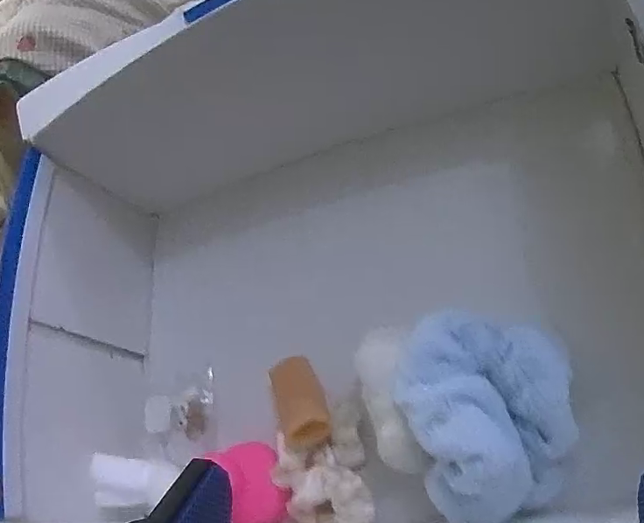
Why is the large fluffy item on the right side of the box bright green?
The large fluffy item on the right is light blue, not bright green.

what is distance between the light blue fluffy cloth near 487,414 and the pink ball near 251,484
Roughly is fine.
Looks like 13 centimeters.

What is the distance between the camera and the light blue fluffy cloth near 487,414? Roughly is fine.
Its depth is about 18 centimeters.

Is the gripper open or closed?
It looks open

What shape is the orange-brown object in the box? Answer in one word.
Cylindrical

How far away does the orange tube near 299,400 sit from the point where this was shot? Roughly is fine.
Close to 25 centimeters.

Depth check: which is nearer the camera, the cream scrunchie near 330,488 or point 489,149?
The cream scrunchie near 330,488 is closer to the camera.

